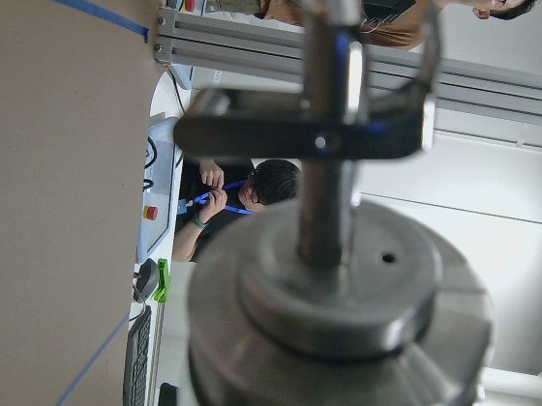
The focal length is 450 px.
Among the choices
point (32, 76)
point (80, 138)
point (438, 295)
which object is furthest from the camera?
point (80, 138)

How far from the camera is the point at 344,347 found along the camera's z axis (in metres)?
0.122

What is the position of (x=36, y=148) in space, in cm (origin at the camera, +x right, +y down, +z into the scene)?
(-18.3, -4.3, 34.7)

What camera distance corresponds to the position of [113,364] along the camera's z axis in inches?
25.85

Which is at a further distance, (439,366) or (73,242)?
(73,242)

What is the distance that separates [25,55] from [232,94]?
0.809ft

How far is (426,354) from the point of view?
0.126m

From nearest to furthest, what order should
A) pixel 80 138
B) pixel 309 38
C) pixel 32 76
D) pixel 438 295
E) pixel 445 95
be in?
1. pixel 309 38
2. pixel 438 295
3. pixel 32 76
4. pixel 80 138
5. pixel 445 95

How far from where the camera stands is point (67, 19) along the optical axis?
0.357 m

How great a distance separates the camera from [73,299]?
468mm

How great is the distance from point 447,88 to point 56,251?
493 mm

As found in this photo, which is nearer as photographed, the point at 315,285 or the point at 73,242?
the point at 315,285

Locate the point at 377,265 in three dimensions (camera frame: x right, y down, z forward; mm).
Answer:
(33, 19, 140)

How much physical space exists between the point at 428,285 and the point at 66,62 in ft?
1.146

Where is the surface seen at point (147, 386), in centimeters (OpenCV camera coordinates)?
(-35.4, 52.5, 129.7)

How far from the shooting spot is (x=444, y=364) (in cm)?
12.3

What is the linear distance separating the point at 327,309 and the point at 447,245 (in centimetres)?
5.8

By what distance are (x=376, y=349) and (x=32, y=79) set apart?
315mm

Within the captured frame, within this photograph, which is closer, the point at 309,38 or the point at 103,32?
the point at 309,38

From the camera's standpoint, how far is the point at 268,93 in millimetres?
140

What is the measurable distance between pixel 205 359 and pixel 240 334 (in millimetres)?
12

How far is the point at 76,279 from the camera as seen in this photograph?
47.0 cm

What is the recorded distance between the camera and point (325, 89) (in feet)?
0.388
